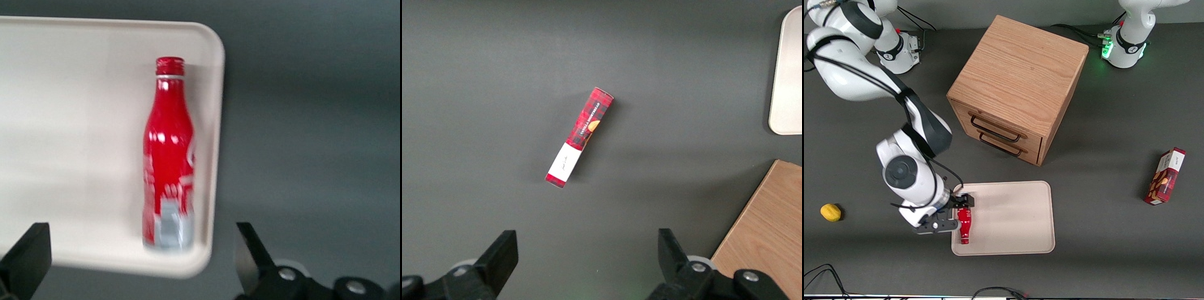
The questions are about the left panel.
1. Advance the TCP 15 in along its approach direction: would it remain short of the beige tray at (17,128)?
no
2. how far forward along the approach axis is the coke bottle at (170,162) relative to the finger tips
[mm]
approx. 156 mm
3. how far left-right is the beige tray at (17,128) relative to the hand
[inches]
6.1 in left
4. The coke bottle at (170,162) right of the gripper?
yes
